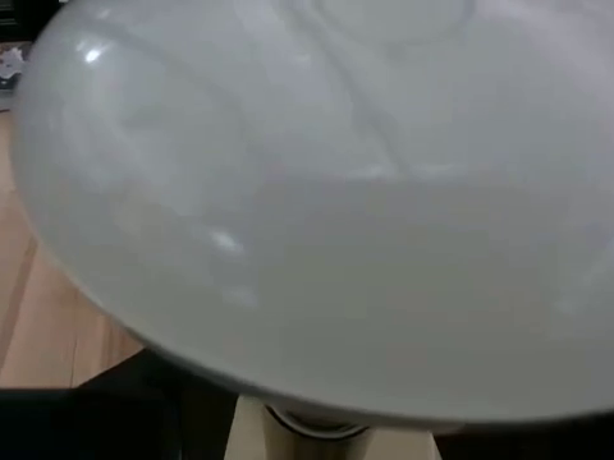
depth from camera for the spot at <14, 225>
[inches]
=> 10.5
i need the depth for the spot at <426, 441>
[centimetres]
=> 18.2
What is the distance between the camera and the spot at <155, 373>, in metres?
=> 0.061
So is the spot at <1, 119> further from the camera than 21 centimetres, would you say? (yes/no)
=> yes
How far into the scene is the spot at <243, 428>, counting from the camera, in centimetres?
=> 18.2
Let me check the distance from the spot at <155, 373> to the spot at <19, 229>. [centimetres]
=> 26.4
